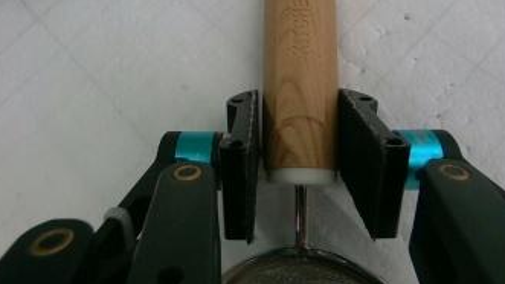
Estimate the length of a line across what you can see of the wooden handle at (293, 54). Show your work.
Real size ≈ 2.1 cm
Edges: (264, 54), (336, 54)
Apparent size = 336 - 264 = 72 px
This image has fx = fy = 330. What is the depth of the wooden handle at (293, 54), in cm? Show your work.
Distance = focal length * real size / apparent size = 330 * 2.1 / 72 = 9.6 cm
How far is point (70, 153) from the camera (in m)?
0.120
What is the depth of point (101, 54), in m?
0.129
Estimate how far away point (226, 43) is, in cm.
12.3
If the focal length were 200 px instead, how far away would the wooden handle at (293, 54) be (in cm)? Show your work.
Distance = focal length * real size / apparent size = 200 * 2.1 / 72 = 5.8 cm
